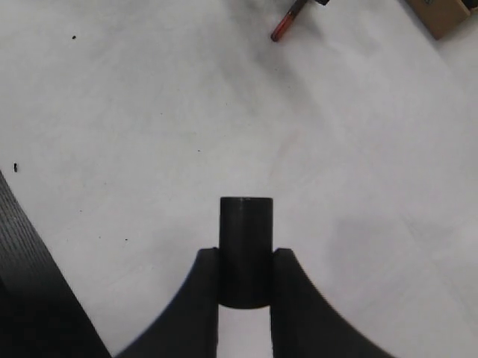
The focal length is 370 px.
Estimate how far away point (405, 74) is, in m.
0.398
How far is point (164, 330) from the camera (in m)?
0.073
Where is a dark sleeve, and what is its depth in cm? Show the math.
Location: (246, 224)
Endpoints: (244, 308), (246, 197)
Span in the image = √((246 − 244)² + (308 − 197)²) = 111 px
Real span ≈ 3.2 cm
Depth = focal length × real span ÷ span in the image = 370 × 3.2 ÷ 111 = 10.7 cm
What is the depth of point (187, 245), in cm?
34.5
